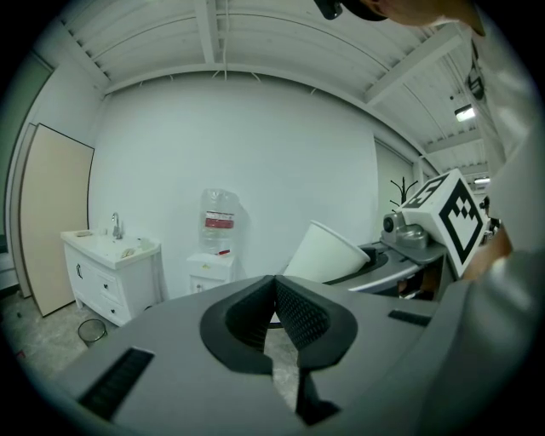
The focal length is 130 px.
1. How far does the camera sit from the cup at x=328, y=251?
Around 108 mm.
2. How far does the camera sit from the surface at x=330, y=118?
Around 1174 mm.
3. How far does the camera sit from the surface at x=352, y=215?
Around 1208 mm.
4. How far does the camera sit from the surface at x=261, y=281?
Around 96 mm.
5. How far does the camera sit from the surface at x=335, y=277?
Around 101 mm.
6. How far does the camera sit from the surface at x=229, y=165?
Around 989 mm.
